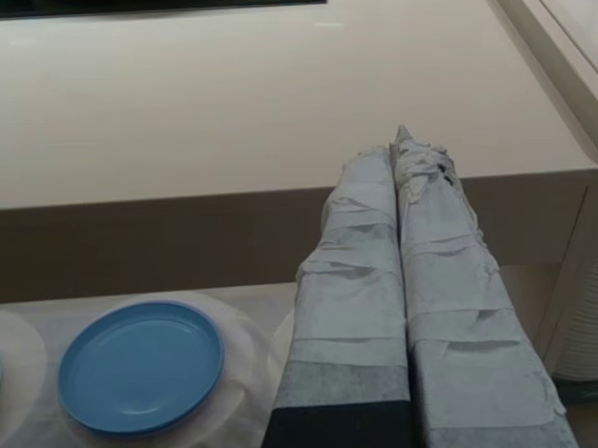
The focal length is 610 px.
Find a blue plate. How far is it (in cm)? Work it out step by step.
Pixel: (143, 357)
Opposite edges: (59, 391), (222, 346)
Size in the image = sqrt((222 - 59)**2 + (391 - 346)**2) = 169 px
Actual size ~ 19.0 cm
Depth = focal length * actual size / size in the image = 610 * 19.0 / 169 = 68.6 cm
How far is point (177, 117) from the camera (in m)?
0.44
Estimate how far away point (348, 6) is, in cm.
57.4
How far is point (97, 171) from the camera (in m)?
0.39
